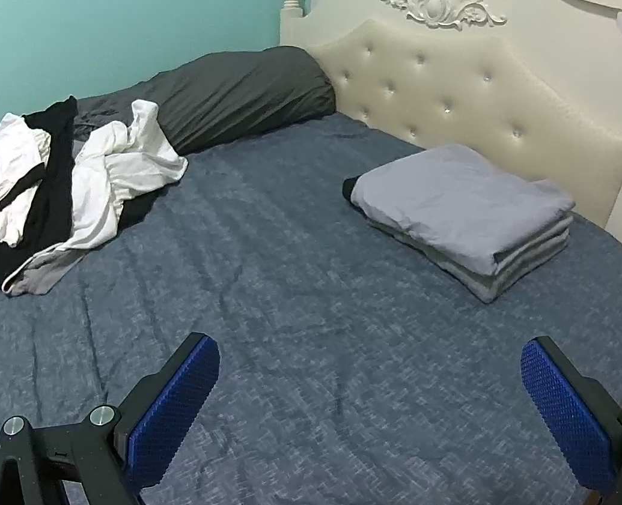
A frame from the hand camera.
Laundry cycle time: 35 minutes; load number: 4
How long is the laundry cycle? 35 minutes
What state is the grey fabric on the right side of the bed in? It is folded into a neat stack.
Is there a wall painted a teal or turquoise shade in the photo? Yes, a teal wall is visible at the upper left.
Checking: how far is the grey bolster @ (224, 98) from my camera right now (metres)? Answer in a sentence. Looking through the camera, the grey bolster @ (224, 98) is about 0.961 m away.
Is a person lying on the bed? No, nobody is there.
